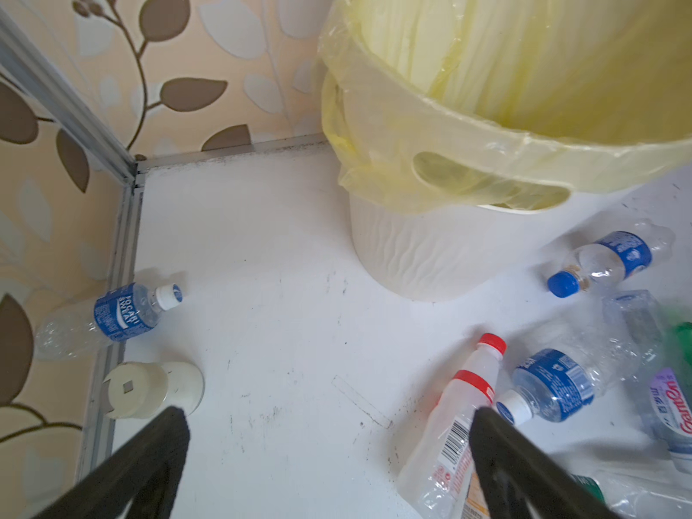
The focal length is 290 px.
From the camera's view, to catch the blue cap located at (x=562, y=283) before it topples sideways into the Pocari Sweat bottle located at (x=84, y=327), put the support on its right or left side? -> left
To lose sight of the Pocari Sweat bottle located at (x=84, y=327) as quickly as possible by panning, which way should the camera go, left or right? -> right
